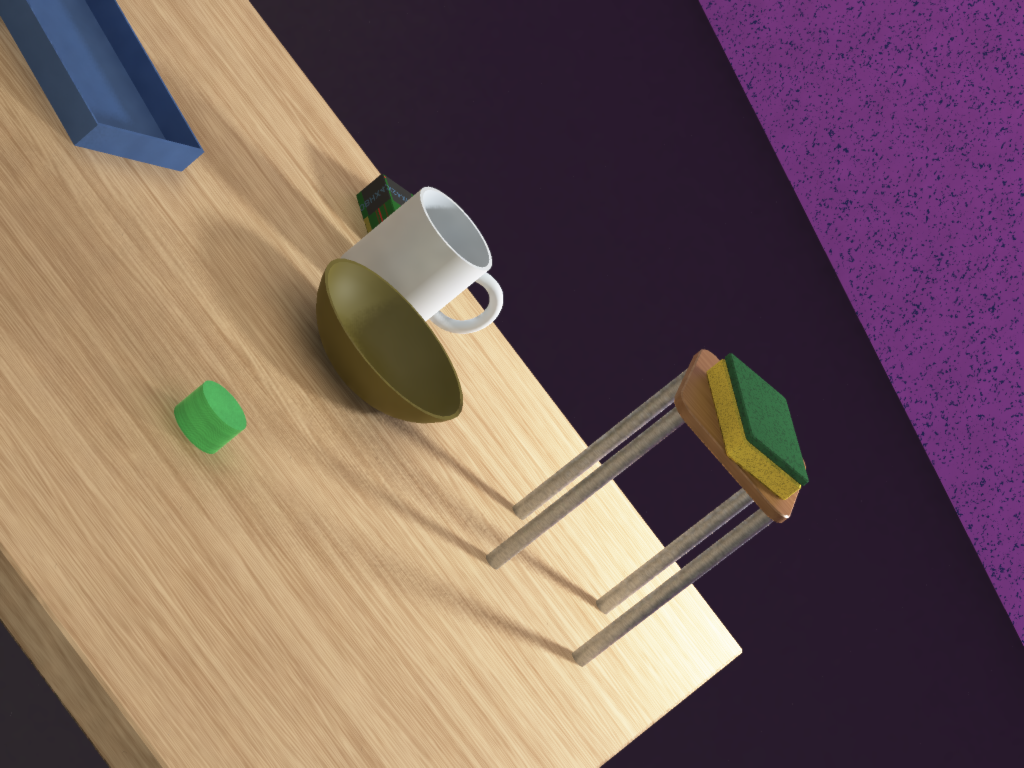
What's the camera depth reading for the bowl at pixel [384, 346]?
9.7 feet.
Give me the depth of the sponge at pixel [756, 427].
9.3 feet.
How far off is the cylinder at pixel [210, 417] from whoever took this picture?
8.7 feet.
Of the point at [719, 348] and the point at [84, 133], which is a longer way from the camera?
The point at [719, 348].
Along the viewing direction, how far away is the point at [634, 616]?
9.5 feet.
What's the distance from my viewpoint to the mug at pixel [431, 258]?
9.8 feet.
I'd like the distance from the camera to the point at [484, 554].
9.5 feet.
